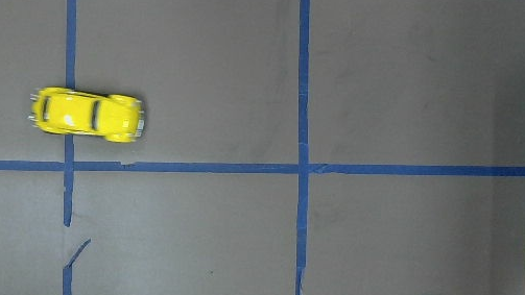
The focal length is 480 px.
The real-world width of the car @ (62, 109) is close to 4 cm.
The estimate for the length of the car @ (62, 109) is 11 cm.
